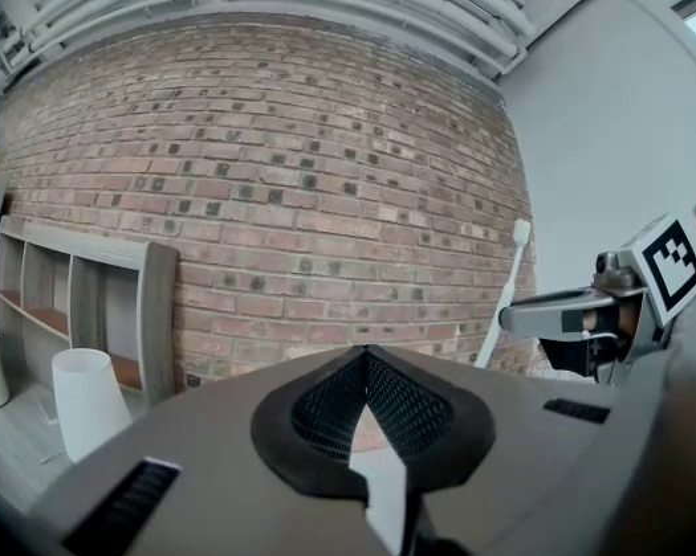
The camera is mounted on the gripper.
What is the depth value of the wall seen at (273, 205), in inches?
Roughly 19.4 in.

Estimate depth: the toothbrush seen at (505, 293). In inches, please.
Roughly 6.4 in.

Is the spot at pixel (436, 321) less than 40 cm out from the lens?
No.

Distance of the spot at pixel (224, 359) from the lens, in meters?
Roughly 0.468 m.

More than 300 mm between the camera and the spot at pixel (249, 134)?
Yes.

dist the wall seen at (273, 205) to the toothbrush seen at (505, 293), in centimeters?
Roughly 52.2 cm.

